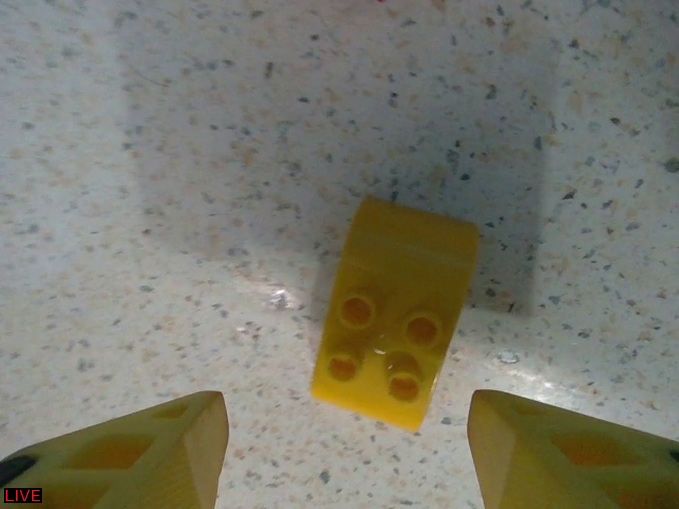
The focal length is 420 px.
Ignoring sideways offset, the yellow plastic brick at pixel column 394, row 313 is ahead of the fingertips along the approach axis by 0.7 in.
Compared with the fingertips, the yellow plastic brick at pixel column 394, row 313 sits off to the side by 0.5 in to the right.
